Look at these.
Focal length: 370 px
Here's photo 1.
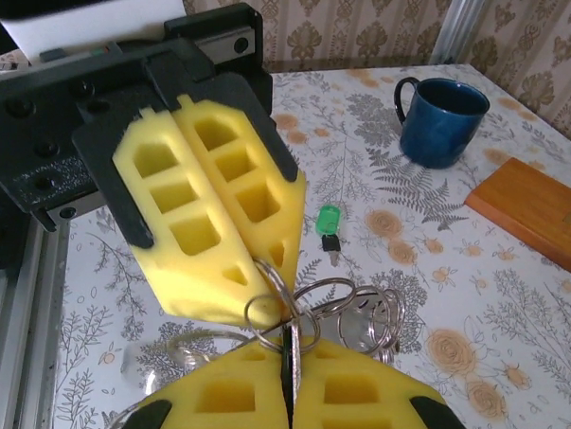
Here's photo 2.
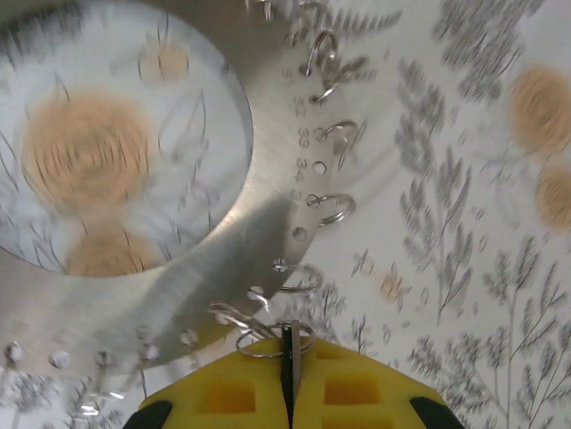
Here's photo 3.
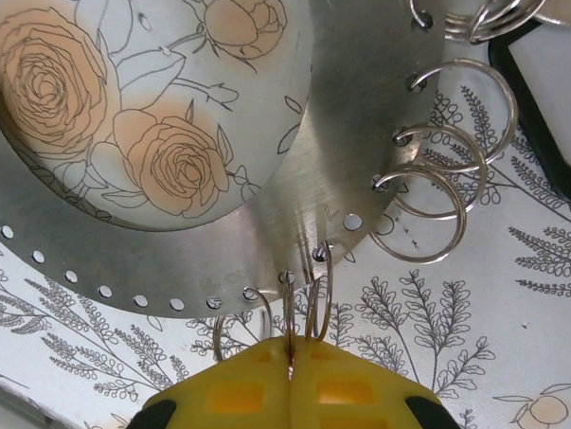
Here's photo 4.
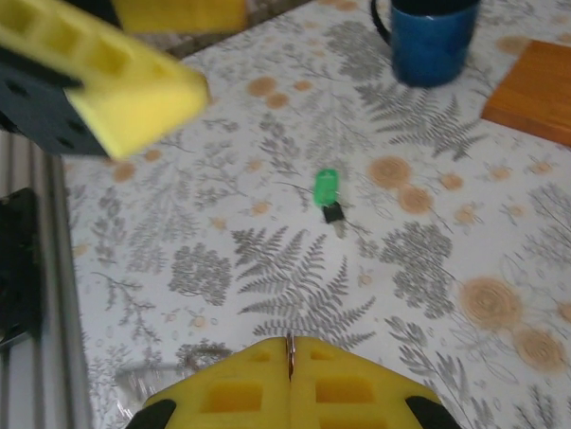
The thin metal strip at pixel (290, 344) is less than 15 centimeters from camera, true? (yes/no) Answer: yes
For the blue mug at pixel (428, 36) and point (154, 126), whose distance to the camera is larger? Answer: blue mug at pixel (428, 36)
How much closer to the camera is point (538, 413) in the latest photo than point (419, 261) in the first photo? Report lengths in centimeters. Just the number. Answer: 14.7
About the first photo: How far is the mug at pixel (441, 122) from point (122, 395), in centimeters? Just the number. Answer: 42.0
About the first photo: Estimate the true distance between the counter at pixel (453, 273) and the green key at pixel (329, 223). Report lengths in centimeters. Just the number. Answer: 13.5
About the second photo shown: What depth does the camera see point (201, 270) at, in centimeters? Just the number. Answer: 13.2
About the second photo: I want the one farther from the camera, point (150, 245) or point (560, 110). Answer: point (560, 110)
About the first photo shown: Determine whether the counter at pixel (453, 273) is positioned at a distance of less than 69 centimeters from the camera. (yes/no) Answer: yes
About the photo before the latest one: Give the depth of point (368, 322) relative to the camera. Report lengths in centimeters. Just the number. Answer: 10.0
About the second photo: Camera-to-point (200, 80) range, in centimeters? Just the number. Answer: 13.1
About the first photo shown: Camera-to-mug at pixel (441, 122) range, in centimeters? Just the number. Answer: 43.3
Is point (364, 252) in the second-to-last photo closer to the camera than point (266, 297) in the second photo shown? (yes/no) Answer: yes
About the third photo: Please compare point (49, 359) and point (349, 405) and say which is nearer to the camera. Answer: point (349, 405)
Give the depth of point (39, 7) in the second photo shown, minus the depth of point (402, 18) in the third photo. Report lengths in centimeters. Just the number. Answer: 4.0
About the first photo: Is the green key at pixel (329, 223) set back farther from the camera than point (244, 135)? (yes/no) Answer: yes
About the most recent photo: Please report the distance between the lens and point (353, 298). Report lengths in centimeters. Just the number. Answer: 29.6
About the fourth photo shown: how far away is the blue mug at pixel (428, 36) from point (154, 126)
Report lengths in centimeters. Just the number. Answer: 33.9
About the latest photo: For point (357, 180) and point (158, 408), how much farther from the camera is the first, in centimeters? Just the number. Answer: 30.1
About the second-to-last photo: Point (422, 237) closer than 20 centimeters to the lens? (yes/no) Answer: yes
